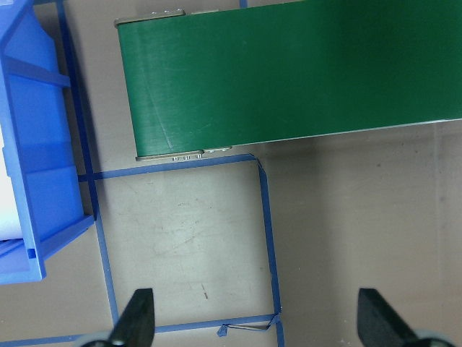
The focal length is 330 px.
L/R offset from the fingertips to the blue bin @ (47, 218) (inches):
8.8 to the left
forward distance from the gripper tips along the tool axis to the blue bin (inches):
8.5
